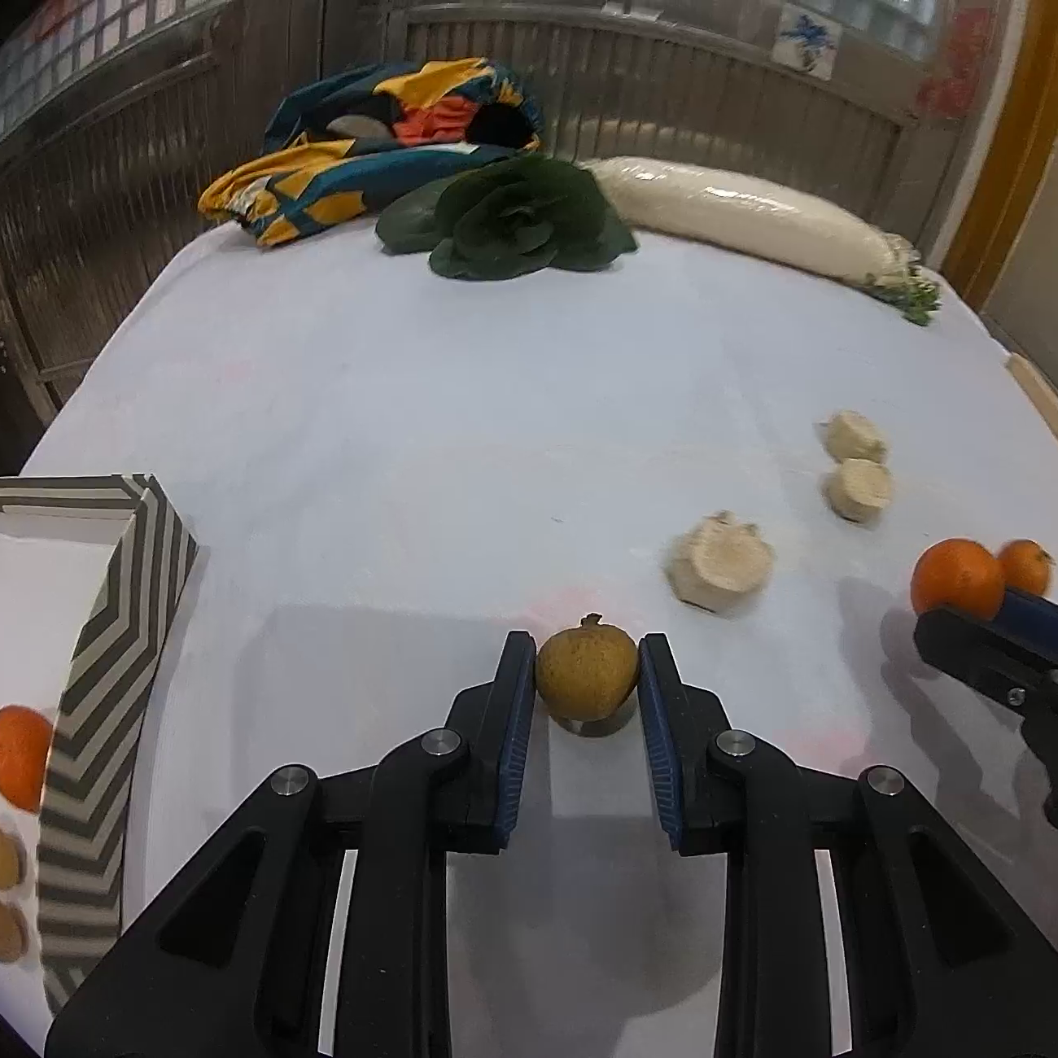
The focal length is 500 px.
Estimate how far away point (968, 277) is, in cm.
50.4
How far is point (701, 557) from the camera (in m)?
0.142
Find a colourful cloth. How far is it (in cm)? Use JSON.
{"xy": [434, 119], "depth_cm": 33.1}
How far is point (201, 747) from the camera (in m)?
0.101
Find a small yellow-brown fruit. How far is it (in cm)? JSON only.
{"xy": [588, 666], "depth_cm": 10.9}
